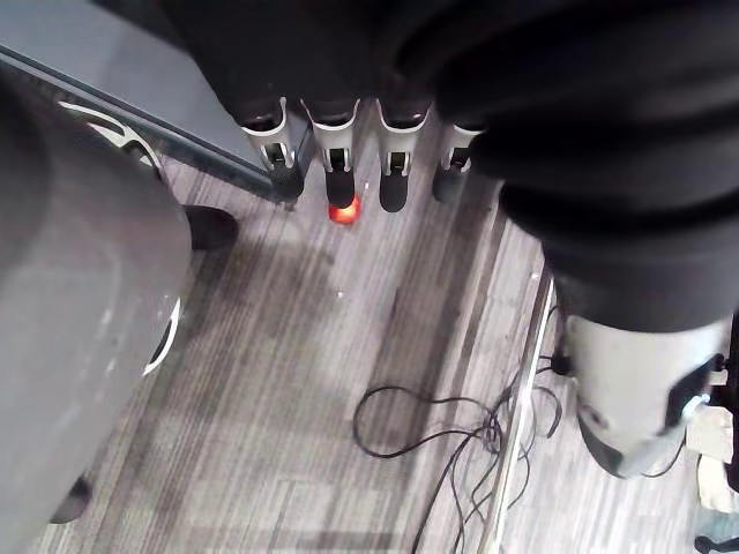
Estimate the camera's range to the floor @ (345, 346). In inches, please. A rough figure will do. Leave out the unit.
27
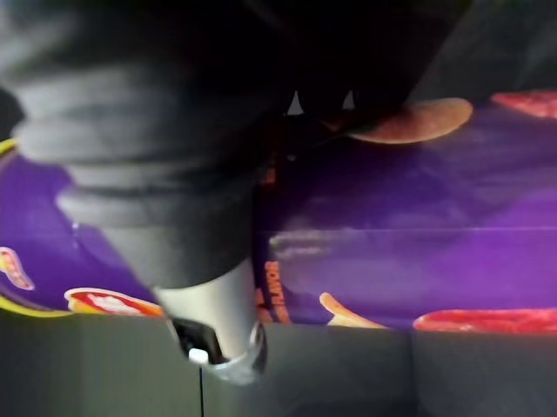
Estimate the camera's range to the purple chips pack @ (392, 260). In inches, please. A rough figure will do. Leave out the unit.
3
